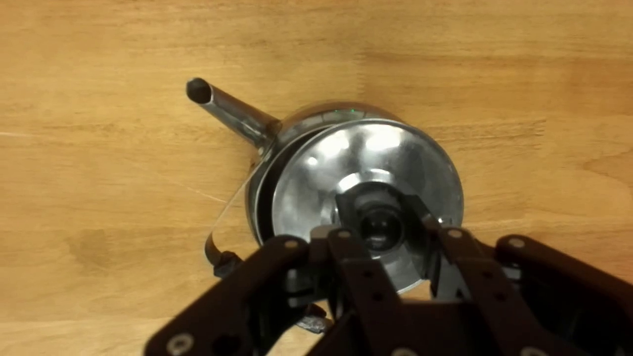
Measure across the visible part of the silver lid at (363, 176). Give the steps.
True size ≈ 8.7 cm
Opposite edges: (277, 185), (454, 168)
Size in the image = √((454 - 277)² + (185 - 168)²) = 178 px
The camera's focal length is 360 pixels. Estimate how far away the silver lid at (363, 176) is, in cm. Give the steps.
Distance = focal length × true size / size in the image = 360 × 8.7 / 178 = 17.6 cm
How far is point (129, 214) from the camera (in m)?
0.259
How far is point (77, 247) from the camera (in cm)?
26.5
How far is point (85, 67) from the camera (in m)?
0.234
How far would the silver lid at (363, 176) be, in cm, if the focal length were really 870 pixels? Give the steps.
Distance = focal length × true size / size in the image = 870 × 8.7 / 178 = 42.5 cm
